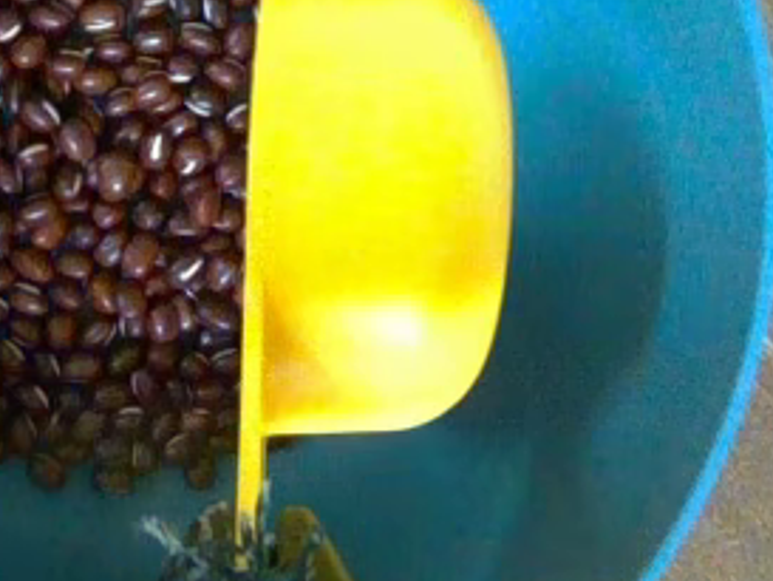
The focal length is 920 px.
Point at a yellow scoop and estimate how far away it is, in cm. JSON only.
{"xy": [378, 97], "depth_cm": 10.4}
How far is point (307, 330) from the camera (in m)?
0.10
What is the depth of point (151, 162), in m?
0.17
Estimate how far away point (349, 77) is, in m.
0.10
